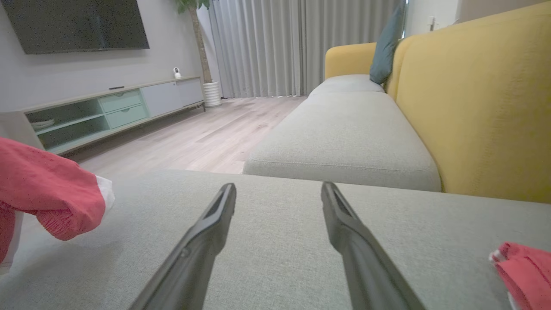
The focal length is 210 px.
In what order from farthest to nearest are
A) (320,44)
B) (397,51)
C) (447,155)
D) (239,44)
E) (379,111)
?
(239,44), (320,44), (397,51), (379,111), (447,155)

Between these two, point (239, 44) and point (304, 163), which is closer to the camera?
point (304, 163)

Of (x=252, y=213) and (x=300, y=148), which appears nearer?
(x=252, y=213)

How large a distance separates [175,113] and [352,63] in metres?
2.575

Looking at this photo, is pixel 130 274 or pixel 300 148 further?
pixel 300 148

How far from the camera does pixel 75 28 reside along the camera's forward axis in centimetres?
177.1

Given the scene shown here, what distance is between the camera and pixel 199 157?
1.607 meters

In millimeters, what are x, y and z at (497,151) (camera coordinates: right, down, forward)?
(439, -41, 400)

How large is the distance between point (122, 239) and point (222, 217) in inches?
13.58

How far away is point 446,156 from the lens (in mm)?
540

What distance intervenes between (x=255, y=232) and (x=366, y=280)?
26.0 cm

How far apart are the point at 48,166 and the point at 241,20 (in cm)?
405.9

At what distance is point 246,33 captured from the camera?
11.522ft

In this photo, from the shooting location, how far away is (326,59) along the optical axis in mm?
2599

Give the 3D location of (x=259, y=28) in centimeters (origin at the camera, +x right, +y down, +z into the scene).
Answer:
(-26.9, -235.0, 340.7)

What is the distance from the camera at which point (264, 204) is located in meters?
0.374

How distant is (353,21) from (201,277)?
3838mm

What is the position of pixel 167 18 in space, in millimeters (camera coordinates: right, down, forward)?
(-1465, -2077, 2784)

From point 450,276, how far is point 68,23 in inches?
111.98

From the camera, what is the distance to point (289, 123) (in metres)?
0.885

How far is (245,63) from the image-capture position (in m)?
3.754

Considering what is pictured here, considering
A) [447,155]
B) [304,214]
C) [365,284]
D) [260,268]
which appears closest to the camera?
[365,284]

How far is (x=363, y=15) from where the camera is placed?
9.584ft
